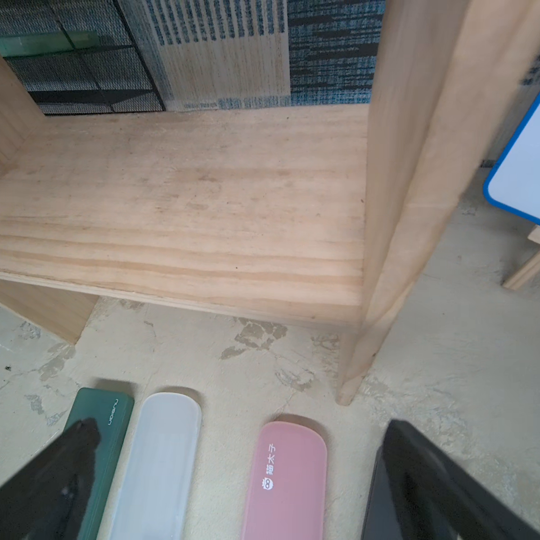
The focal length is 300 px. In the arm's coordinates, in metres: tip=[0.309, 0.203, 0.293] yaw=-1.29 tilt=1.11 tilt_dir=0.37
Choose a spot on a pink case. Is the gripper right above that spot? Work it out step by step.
Pink case: pixel (288, 465)
Where the gripper would land: (289, 490)
Offset right in the picture: about 0.001 m
Offset up in the picture: about 0.019 m
Picture right, in the arm's axes = (cos(yaw), sin(yaw)) = (cos(-1.29), sin(-1.29)) = (0.277, -0.961)
Picture up, in the arm's axes = (-sin(yaw), cos(yaw)) = (0.961, 0.277)
Move = offset right * picture right + offset up * picture up = 0.001 * (0.277, -0.961) + 0.019 * (0.961, 0.277) = (0.019, 0.004) m
New position = tip + move = (0.309, 0.203) + (0.019, 0.004) = (0.328, 0.207) m
Distance to move = sqrt(0.019^2 + 0.004^2) = 0.019 m
Lined up (within 0.02 m)? 0.019 < 0.02, so yes
